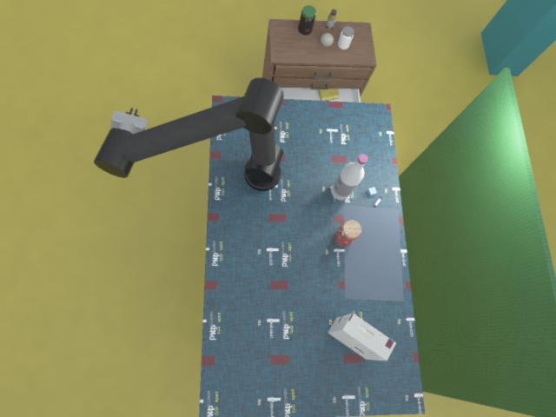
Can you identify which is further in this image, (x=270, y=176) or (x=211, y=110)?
(x=270, y=176)

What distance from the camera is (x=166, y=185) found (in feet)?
8.088

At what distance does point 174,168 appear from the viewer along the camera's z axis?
2503mm

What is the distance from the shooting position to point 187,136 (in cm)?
122.2

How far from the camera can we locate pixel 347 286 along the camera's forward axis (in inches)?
60.48

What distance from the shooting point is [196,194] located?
2468mm

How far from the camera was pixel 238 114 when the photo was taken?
116.1cm

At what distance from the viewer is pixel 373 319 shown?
4.951 feet

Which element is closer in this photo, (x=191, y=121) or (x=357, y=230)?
(x=191, y=121)

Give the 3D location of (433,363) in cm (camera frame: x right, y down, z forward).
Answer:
(77.9, 77.9, 211.5)

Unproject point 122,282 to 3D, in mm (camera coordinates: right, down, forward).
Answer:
(-835, 400, 2267)

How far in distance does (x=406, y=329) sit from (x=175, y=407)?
1.272 meters

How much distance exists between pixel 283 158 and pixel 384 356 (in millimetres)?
816

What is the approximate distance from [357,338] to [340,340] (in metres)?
0.175

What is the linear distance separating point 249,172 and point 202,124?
344mm

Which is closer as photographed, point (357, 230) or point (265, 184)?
point (357, 230)

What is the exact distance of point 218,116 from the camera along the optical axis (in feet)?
3.895
